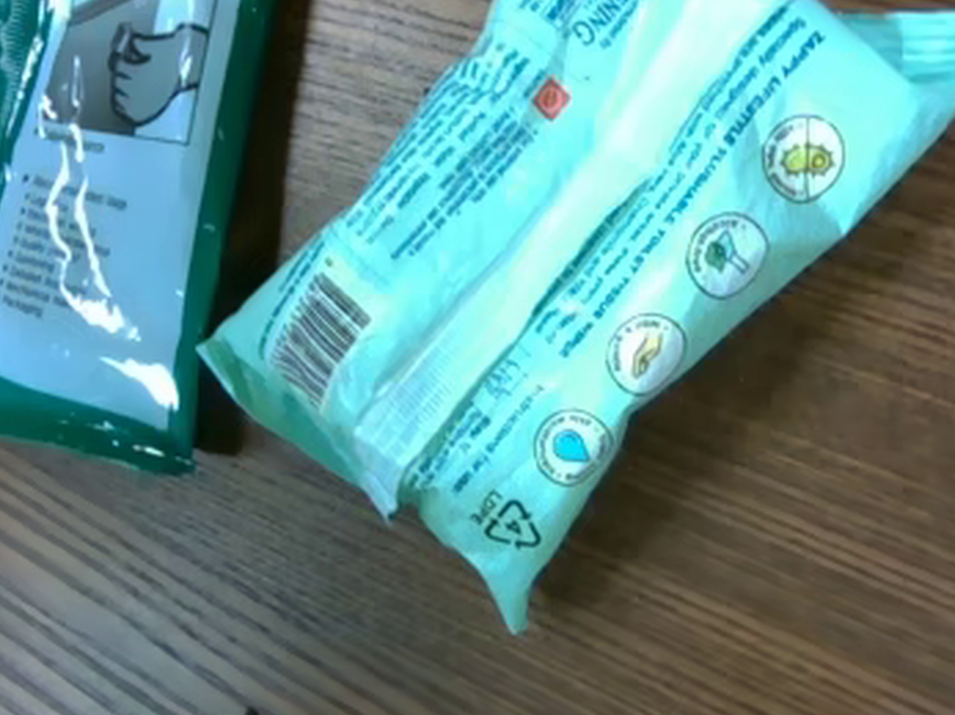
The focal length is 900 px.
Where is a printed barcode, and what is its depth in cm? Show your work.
Pixel: (331, 317)
Opposite edges: (291, 381), (345, 294)
Size in pixels = √((345 - 291)² + (381 - 294)²) = 102 px
Actual size ≈ 1.9 cm
Distance = focal length × actual size / size in pixels = 900 × 1.9 / 102 = 16.8 cm
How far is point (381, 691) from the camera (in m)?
0.191
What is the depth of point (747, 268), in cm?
13.4
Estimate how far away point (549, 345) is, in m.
0.144
